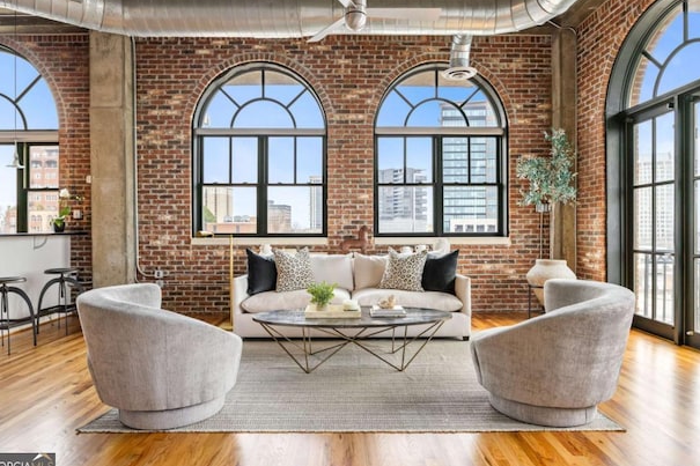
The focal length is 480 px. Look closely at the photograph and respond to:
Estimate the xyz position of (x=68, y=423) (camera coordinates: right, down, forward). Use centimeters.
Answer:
(-163, 111, 277)

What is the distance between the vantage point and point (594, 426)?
2666 millimetres

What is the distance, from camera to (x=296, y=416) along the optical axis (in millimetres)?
2850

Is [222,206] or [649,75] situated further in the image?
[222,206]

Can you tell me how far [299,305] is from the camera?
482 centimetres

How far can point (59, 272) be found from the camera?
212 inches

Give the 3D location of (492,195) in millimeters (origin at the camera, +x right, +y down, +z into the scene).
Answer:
(1966, -512, 6564)

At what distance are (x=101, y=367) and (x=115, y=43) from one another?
492 centimetres

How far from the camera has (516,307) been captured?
6356 millimetres

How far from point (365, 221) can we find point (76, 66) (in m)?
4.41

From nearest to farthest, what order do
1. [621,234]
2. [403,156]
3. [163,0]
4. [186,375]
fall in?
1. [186,375]
2. [163,0]
3. [621,234]
4. [403,156]

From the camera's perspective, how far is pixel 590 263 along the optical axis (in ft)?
19.0

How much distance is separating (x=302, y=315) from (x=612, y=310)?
7.26 feet

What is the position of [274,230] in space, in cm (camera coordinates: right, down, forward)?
(-103, -3, 655)

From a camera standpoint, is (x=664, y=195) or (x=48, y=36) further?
(x=48, y=36)

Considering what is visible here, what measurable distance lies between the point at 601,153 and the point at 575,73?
4.01 feet

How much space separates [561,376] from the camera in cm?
254

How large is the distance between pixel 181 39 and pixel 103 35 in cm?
92

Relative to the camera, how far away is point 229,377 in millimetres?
2845

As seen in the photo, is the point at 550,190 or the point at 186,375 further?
the point at 550,190

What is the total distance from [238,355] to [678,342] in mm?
4113

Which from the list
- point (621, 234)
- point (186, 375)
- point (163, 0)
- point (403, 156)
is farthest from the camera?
point (403, 156)

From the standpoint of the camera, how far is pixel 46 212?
21.7 feet
